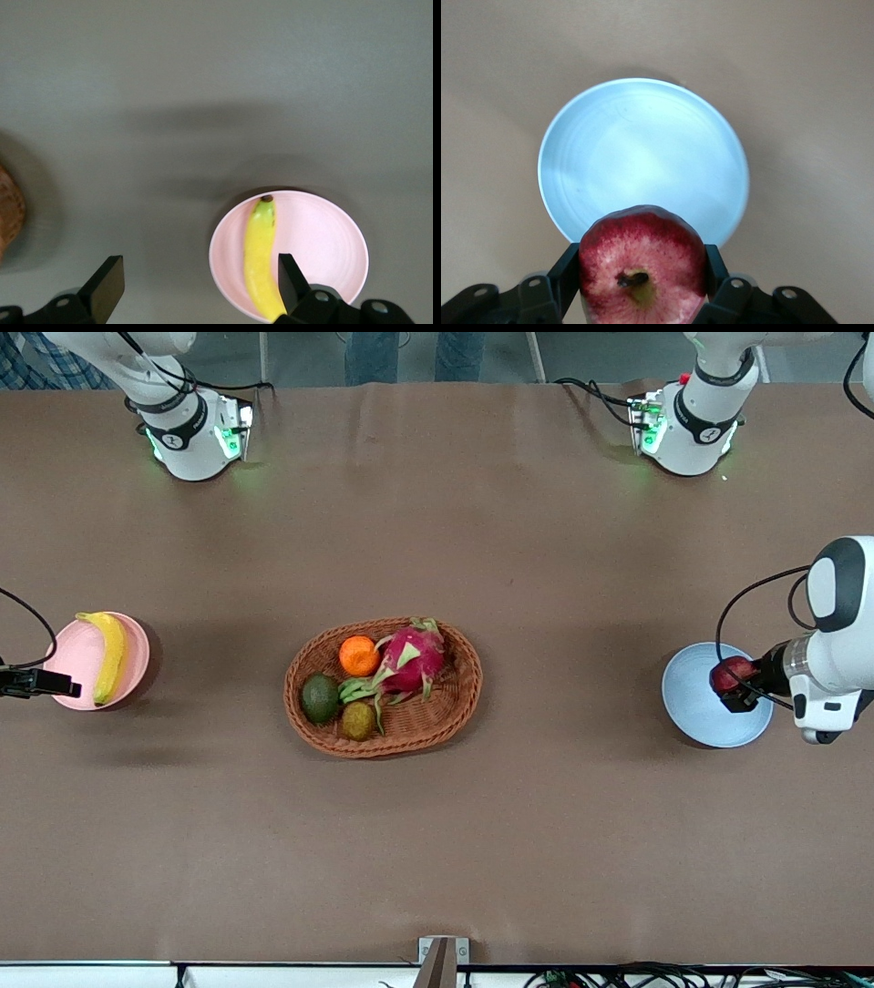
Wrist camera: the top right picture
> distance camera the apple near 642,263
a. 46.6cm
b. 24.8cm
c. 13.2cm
c. 13.2cm
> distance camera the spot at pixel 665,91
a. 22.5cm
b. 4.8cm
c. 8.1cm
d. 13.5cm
a. 22.5cm
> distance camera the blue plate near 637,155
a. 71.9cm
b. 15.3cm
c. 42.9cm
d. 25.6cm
d. 25.6cm
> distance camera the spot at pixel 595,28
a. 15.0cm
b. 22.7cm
b. 22.7cm
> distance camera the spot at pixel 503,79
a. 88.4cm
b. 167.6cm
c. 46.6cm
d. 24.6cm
d. 24.6cm
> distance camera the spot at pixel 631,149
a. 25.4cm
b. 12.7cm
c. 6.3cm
a. 25.4cm
